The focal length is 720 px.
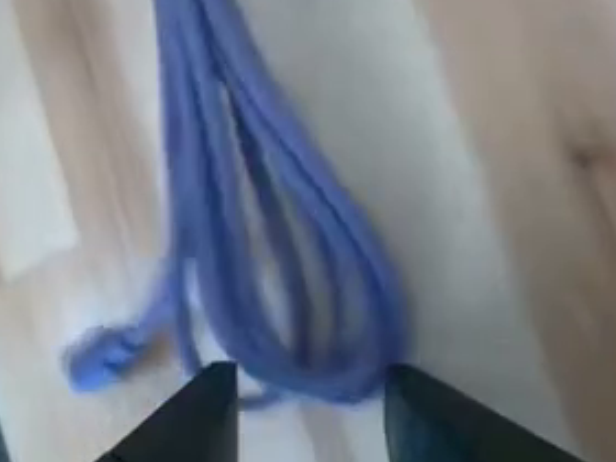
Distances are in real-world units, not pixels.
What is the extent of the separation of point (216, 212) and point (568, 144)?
0.195ft

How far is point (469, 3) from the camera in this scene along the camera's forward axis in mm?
114

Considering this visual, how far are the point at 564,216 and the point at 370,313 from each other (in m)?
0.033

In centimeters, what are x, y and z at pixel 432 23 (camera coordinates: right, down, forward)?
(1.9, -3.3, 11.8)

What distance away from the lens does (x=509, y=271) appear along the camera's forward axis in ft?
0.374

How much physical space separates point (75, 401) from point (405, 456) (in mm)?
112

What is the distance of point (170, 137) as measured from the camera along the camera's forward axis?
0.135m

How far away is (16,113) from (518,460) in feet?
0.526

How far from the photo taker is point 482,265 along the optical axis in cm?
11.6

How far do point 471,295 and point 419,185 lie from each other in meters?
0.020

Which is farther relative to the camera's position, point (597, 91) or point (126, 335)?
point (126, 335)

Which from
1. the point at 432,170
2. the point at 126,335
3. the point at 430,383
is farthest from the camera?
the point at 126,335

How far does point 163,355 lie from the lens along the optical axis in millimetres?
155

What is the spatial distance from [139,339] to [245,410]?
31mm

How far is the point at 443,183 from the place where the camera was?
0.391 ft

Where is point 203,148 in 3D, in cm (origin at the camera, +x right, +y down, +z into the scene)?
(-1.9, -1.5, 13.1)

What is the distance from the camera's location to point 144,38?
0.152 m

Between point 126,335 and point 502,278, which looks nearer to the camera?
point 502,278

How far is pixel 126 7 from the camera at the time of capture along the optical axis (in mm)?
155

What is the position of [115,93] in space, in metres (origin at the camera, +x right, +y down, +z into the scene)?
(-0.044, -0.031, 0.161)

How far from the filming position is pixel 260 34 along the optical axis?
0.133m

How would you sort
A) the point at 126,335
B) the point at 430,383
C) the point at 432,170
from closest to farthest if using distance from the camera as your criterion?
1. the point at 430,383
2. the point at 432,170
3. the point at 126,335
